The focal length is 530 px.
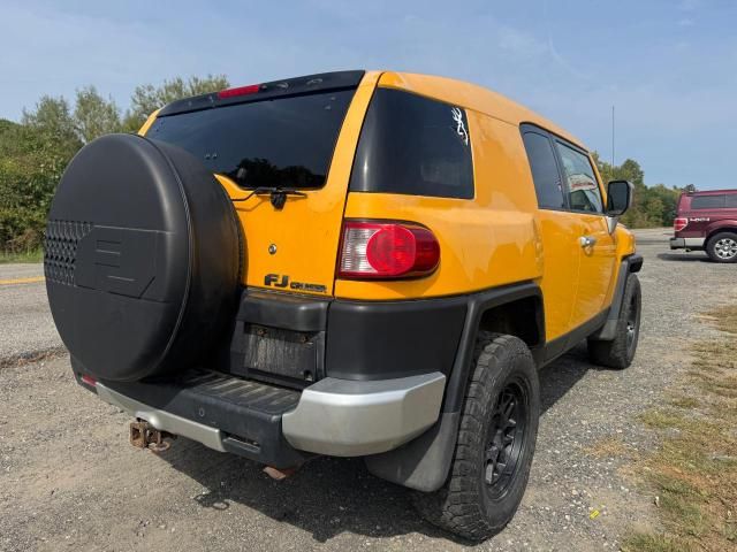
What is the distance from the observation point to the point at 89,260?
213 centimetres

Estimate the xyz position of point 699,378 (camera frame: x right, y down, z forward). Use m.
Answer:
(2.92, 0.91, 4.64)

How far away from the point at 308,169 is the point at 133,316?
876 millimetres

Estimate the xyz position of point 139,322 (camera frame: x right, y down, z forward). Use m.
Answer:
(-0.85, 0.17, 1.95)

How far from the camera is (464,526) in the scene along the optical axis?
221cm

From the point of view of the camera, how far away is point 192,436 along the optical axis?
6.68ft

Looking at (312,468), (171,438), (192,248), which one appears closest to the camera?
(192,248)

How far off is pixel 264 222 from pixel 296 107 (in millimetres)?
538

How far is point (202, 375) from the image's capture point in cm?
221

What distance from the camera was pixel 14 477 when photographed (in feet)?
9.21

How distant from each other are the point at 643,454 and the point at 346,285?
2396 millimetres

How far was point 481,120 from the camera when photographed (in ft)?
8.35

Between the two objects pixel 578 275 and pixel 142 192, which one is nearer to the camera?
pixel 142 192

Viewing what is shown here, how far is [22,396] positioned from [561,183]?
413 centimetres

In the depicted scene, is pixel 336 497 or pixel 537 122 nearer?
pixel 336 497

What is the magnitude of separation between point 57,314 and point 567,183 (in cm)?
311

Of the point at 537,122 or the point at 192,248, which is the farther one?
the point at 537,122

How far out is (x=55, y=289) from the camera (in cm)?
233

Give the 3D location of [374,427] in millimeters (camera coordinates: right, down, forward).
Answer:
(21, 514, 1786)

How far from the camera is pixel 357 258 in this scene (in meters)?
1.90

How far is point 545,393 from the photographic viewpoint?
4203mm

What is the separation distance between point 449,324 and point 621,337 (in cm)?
325

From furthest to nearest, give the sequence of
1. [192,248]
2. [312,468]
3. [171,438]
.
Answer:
[312,468]
[171,438]
[192,248]
